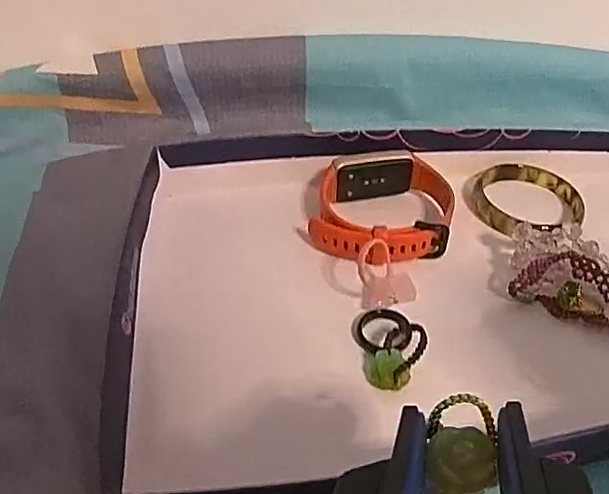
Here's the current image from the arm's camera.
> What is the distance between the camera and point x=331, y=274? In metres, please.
0.249 metres
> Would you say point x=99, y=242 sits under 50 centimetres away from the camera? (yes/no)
yes
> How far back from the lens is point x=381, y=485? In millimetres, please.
92 millimetres
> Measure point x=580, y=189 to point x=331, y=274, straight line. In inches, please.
6.5 inches
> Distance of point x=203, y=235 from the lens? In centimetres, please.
27.1 centimetres
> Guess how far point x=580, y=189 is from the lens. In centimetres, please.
29.9 centimetres
